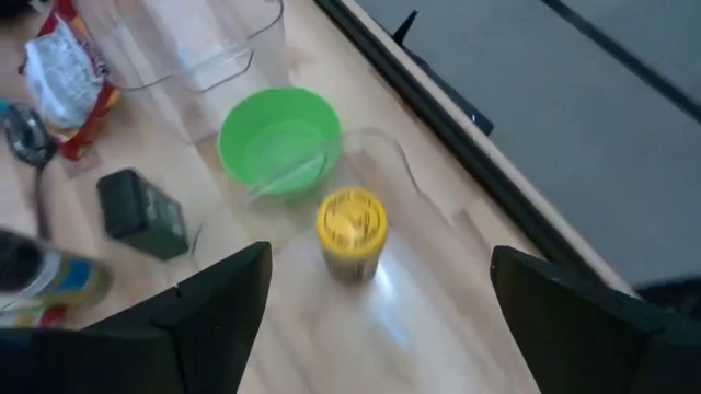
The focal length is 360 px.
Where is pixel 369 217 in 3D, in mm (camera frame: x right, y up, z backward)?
(12, -12, -240)

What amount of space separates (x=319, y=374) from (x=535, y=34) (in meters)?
1.787

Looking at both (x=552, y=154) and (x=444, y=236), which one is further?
(x=552, y=154)

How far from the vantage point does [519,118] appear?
1.419 meters

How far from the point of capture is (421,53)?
5.140ft

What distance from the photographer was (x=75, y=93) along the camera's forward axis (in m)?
0.352

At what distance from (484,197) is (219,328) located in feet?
1.097

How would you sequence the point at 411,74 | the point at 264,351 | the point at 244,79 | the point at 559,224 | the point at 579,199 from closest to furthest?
1. the point at 264,351
2. the point at 559,224
3. the point at 244,79
4. the point at 411,74
5. the point at 579,199

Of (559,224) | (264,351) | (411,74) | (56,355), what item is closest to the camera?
(56,355)

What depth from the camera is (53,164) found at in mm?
387

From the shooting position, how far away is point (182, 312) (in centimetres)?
6.4

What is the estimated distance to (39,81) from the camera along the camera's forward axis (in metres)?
0.365

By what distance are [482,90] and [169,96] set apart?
1.371 metres

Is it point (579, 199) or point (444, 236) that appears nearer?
point (444, 236)

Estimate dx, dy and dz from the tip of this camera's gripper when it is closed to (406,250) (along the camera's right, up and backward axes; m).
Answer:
(0.043, -0.030, -0.236)

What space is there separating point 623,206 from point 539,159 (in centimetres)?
32.5

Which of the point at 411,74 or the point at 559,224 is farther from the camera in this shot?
the point at 411,74

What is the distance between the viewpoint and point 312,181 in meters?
0.326

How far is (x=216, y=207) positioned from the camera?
36.5 cm

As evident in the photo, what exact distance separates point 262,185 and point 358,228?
0.449ft

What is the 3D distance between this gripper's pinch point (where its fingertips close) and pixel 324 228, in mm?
131

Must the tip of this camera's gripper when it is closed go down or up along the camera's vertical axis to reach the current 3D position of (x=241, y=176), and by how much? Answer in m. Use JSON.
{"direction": "up", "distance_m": 0.041}

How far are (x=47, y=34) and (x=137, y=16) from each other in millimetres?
122

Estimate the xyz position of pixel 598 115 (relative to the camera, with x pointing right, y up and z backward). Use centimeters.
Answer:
(98.6, 33.6, -140.8)

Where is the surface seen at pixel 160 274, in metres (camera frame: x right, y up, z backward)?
(-0.183, -0.071, -0.339)

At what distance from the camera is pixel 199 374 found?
6.7 cm

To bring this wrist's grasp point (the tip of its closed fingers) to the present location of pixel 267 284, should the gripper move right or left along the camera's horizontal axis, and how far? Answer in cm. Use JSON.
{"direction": "left", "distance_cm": 3.5}
